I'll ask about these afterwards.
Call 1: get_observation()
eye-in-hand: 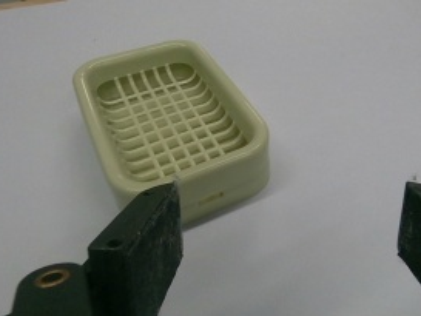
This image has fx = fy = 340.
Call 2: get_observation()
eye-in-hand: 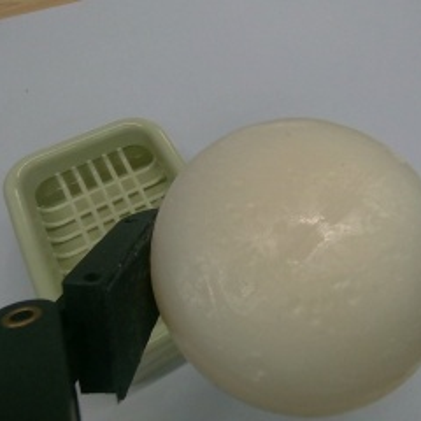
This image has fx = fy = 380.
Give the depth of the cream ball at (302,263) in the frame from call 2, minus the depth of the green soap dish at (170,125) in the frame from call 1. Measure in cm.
-12.8 cm
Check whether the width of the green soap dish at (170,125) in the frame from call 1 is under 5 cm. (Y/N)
N
